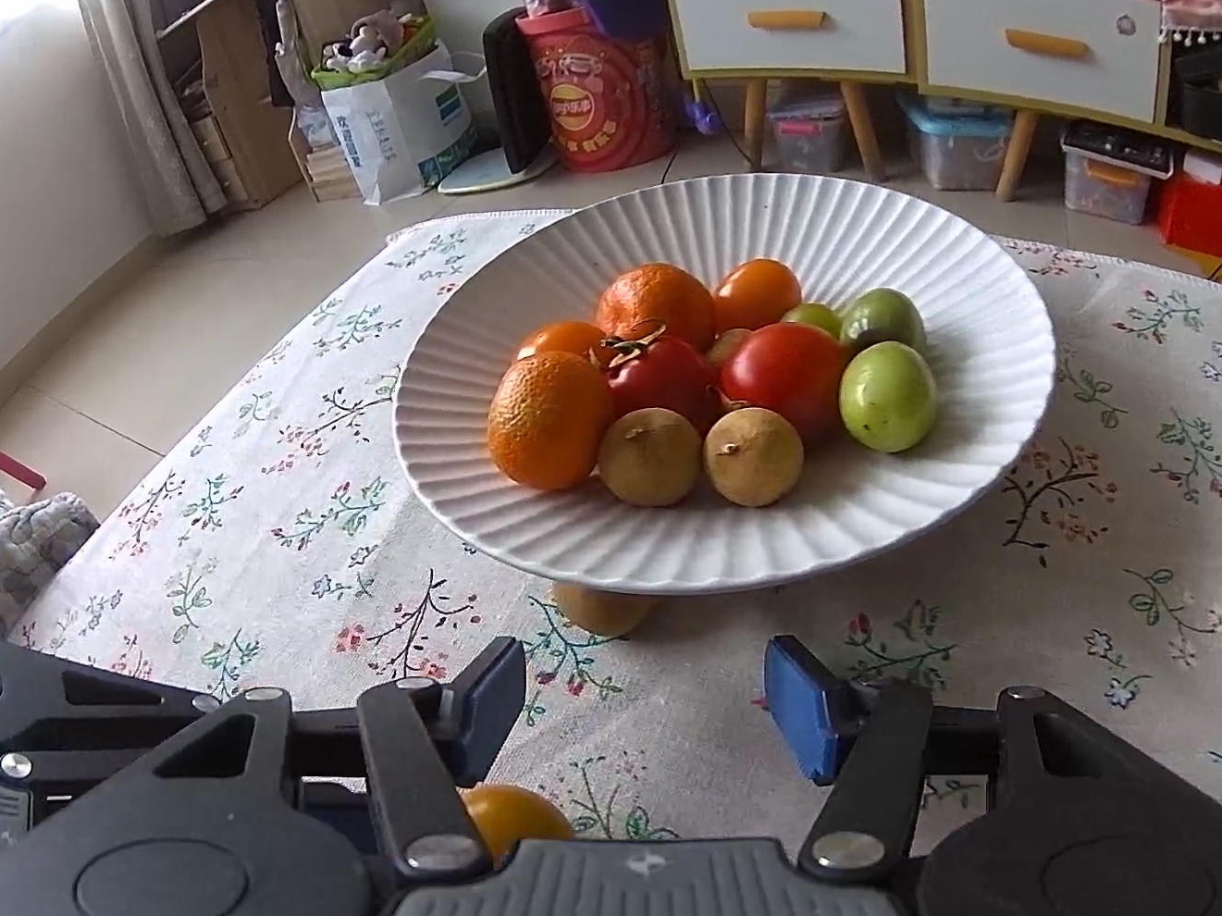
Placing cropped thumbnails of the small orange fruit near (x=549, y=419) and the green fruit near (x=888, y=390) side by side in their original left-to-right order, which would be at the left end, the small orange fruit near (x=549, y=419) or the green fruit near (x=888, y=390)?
the small orange fruit
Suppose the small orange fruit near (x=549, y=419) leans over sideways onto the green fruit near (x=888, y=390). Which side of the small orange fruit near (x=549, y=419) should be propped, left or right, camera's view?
right
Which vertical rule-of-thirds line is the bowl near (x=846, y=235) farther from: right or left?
left
